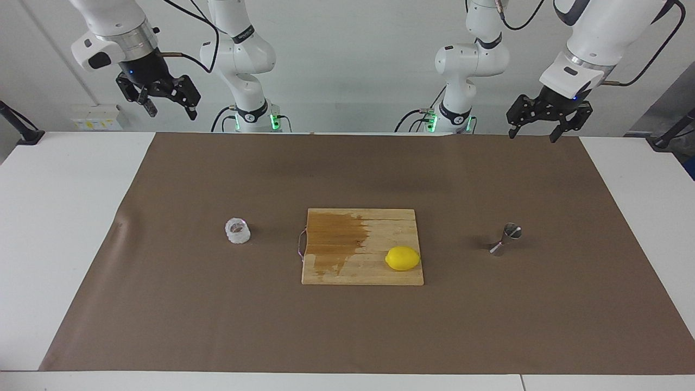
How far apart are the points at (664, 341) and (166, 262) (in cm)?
131.6
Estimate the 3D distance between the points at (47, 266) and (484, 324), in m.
1.186
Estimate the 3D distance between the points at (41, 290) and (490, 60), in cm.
148.0
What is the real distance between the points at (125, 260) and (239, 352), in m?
0.433
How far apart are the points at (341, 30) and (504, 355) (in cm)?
144.8
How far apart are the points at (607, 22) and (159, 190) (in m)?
1.181
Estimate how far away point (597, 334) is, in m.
0.841
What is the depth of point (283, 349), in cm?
80.6
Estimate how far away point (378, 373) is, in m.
0.779
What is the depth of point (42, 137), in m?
1.208
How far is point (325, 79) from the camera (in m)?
1.777
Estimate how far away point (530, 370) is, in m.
0.784
